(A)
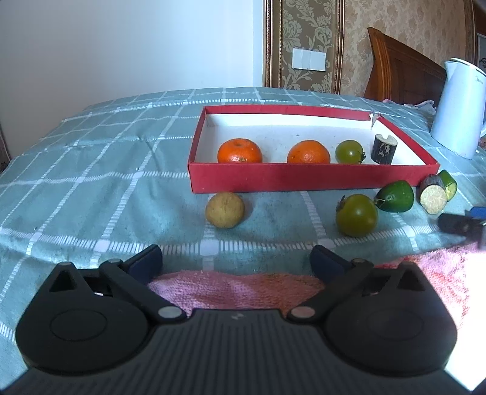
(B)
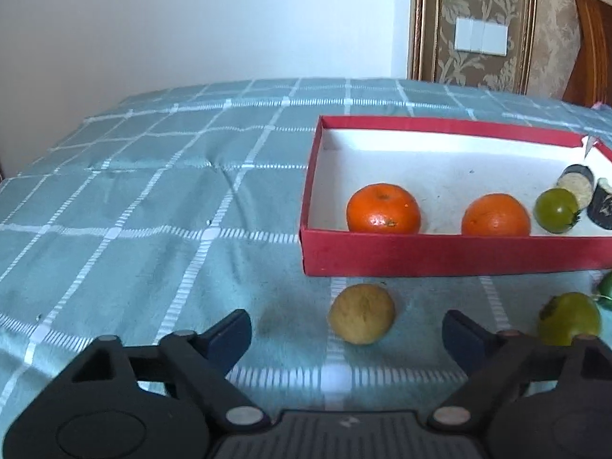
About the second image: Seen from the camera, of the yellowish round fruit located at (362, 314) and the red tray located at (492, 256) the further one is the red tray.
